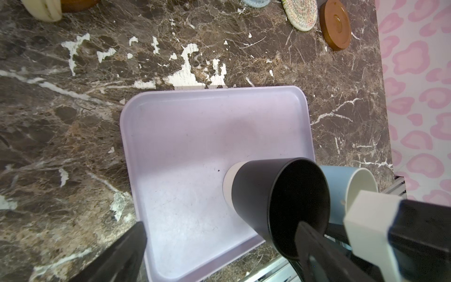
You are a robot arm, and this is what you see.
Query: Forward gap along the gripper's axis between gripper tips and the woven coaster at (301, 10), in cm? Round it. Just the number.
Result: 33
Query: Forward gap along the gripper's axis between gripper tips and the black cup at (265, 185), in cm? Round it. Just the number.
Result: 5
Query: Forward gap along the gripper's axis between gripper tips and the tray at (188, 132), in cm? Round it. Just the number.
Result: 13
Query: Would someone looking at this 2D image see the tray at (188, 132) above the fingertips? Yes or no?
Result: yes
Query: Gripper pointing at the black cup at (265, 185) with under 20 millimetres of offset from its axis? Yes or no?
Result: no
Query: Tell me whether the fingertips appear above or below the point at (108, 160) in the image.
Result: below
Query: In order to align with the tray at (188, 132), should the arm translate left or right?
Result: left
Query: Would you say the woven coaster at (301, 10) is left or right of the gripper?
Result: right
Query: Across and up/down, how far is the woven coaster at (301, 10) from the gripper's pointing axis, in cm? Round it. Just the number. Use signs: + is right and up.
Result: [17, 17]
